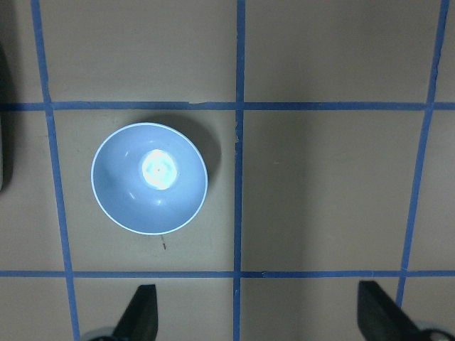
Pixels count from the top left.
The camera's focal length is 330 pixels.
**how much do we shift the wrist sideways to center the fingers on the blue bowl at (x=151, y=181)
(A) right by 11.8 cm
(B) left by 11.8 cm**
B

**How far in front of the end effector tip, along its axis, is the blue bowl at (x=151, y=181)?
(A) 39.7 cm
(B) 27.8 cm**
B

